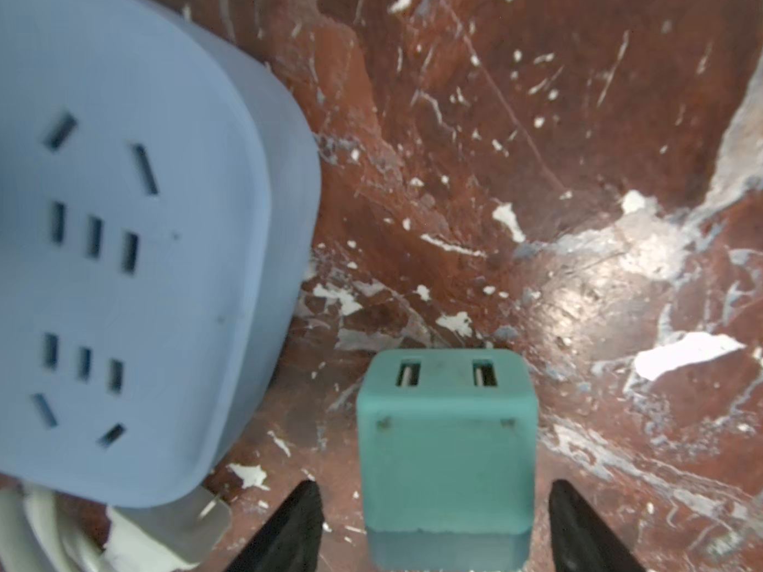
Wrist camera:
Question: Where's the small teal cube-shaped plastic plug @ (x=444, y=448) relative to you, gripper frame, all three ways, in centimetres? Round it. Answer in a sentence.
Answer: The move is 0 cm to the right, 2 cm up and 0 cm back.

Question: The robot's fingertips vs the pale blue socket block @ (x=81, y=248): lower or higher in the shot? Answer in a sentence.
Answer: In the shot, the robot's fingertips appear lower than the pale blue socket block @ (x=81, y=248).

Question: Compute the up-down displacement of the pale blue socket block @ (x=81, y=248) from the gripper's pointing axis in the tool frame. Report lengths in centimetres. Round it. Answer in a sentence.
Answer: That's 6 cm up, gripper frame.

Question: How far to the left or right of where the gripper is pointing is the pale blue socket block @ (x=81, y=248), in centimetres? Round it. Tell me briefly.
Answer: Should be 6 cm to the left.

